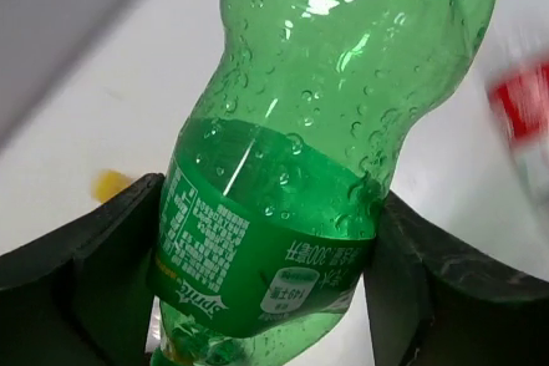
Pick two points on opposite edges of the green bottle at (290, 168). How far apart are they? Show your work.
Real size ~ 5.0 cm
Edges: (185, 123), (380, 207)
Size in pixels = sqrt((380 - 185)**2 + (207 - 123)**2) = 212 px
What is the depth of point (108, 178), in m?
0.47
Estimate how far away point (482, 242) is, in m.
0.38
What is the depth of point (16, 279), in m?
0.07
